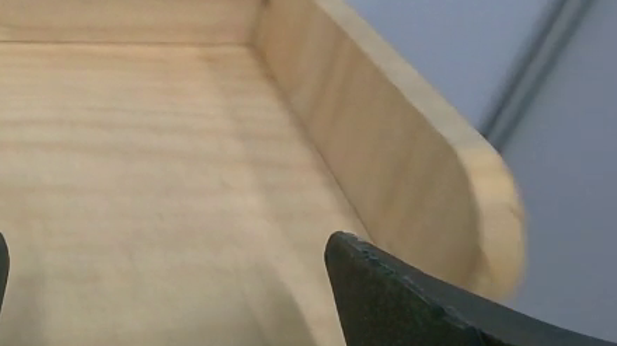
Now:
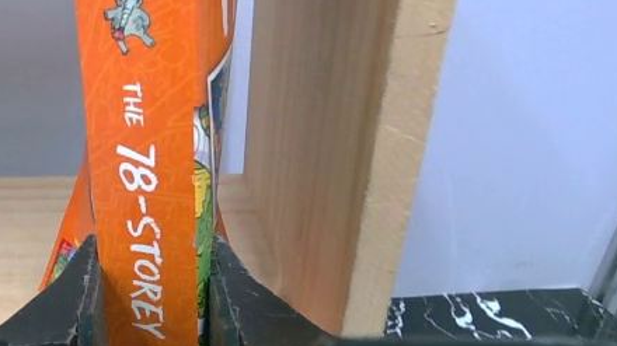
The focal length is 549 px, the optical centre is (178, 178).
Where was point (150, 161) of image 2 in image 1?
out of view
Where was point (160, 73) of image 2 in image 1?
out of view
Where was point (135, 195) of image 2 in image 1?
out of view
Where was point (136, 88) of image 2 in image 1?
out of view
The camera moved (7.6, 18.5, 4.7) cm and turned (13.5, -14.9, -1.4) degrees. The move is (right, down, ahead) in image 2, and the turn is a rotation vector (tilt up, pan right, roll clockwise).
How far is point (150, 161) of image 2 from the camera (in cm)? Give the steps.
Match in image 1: out of view, so can't triangulate
Depth by eye ≈ 9.9 cm
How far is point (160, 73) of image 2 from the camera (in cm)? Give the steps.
Match in image 1: out of view, so can't triangulate
Depth by eye ≈ 9.2 cm
